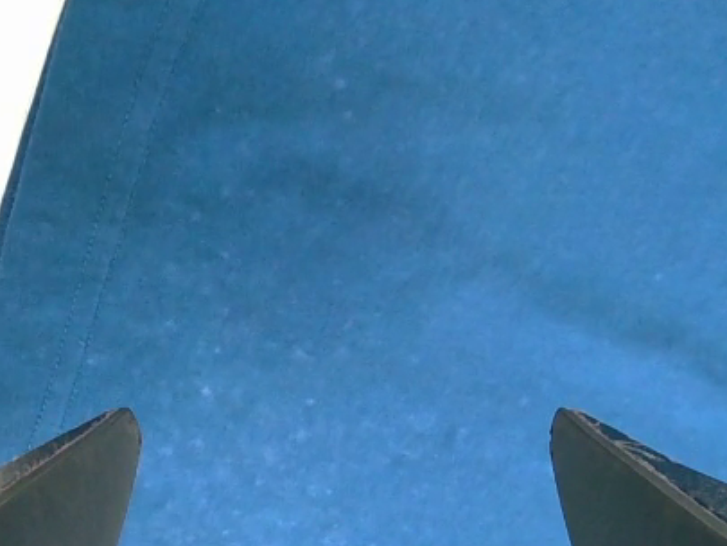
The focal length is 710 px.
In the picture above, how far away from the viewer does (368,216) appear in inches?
7.73

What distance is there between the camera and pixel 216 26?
0.563ft

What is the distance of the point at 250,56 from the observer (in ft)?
0.577

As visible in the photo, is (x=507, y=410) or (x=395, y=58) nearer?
(x=395, y=58)

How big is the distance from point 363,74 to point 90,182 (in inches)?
2.89

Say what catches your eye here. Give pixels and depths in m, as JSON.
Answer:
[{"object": "cloth", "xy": [381, 225], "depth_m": 0.198}]

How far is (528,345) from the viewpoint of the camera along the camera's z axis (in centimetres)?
22.4

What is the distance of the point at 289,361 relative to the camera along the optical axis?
0.204 m

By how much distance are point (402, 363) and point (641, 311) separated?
0.268 ft

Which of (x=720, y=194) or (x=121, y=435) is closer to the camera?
(x=121, y=435)

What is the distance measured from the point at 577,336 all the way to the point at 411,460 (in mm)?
67

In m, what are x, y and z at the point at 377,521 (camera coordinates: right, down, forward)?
(0.005, 0.084, 0.231)

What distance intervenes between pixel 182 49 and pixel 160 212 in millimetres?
40

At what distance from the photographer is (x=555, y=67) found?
197mm

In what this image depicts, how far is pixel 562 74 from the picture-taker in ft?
0.649

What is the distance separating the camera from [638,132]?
209 mm

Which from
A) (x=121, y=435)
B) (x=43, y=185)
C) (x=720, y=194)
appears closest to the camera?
(x=121, y=435)

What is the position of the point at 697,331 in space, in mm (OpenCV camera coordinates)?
(113, 20, 239)
